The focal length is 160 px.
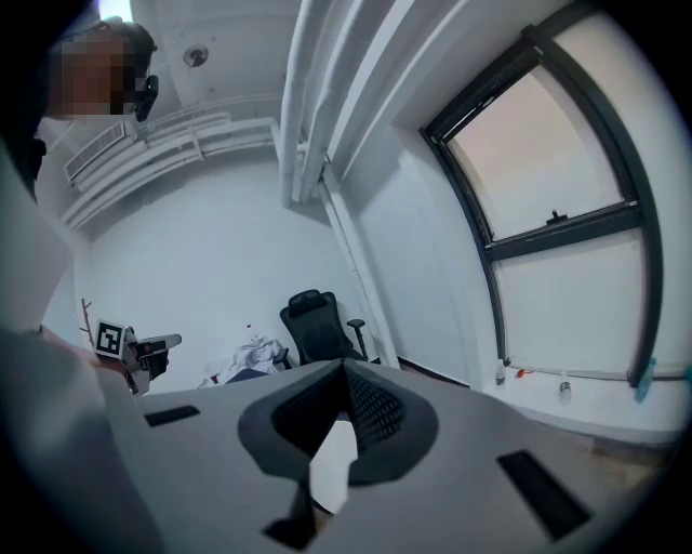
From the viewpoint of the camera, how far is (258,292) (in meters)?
1.360

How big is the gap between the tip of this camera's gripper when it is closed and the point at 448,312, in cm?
99.2

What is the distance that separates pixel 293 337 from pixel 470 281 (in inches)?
51.99

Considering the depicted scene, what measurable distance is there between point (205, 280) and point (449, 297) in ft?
6.094

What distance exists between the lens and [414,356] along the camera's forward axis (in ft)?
4.297

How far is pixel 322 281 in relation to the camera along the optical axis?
1583 mm

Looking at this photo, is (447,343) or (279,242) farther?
(279,242)

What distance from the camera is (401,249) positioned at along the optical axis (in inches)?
41.93

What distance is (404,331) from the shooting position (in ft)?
4.363

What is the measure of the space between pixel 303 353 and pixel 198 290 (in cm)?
108.4

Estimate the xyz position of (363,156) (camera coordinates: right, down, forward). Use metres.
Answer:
(0.140, -0.904, 1.030)

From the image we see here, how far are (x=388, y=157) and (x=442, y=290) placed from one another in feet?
2.833

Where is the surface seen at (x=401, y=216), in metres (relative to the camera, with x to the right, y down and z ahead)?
(0.357, -0.393, 0.959)

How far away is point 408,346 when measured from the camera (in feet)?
4.435

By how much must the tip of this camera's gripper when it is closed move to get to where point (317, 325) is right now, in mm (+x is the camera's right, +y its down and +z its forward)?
(-229, 339, 1265)

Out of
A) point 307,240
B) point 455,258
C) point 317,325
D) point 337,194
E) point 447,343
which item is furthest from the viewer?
point 307,240

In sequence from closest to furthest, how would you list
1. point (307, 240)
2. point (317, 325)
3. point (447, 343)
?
1. point (447, 343)
2. point (317, 325)
3. point (307, 240)

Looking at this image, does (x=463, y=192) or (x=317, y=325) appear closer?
(x=463, y=192)

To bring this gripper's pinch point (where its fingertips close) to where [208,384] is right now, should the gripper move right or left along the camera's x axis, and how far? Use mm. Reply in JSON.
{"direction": "left", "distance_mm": 857}

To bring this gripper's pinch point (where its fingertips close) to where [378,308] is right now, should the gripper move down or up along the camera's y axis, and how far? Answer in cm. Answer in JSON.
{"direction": "down", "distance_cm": 17.1}

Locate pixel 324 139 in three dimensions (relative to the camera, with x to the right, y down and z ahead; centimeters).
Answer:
(-12.9, -91.3, 86.7)

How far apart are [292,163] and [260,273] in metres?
0.948

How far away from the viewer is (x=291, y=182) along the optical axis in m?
1.214

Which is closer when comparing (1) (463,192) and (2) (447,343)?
(1) (463,192)

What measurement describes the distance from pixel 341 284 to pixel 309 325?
0.518m

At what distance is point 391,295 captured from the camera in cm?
133.7

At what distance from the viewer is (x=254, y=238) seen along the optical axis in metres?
1.404
